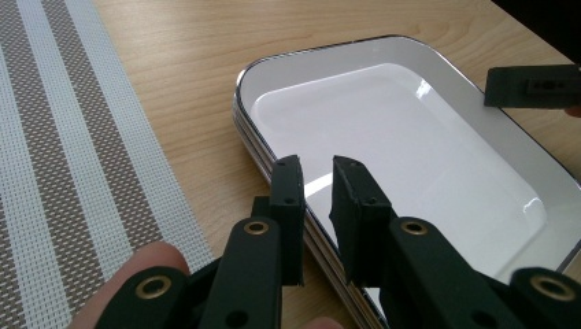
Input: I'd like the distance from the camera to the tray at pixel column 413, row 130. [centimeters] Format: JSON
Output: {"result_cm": 18.9}
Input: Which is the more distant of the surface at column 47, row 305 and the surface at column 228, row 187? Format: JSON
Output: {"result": "surface at column 228, row 187"}
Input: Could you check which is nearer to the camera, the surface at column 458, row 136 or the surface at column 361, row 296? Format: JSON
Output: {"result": "surface at column 361, row 296"}
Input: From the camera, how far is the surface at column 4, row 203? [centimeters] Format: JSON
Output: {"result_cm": 11.0}
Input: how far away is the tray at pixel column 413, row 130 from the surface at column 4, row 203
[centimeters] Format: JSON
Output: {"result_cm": 20.4}
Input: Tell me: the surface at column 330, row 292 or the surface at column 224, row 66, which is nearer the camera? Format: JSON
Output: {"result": "surface at column 330, row 292"}
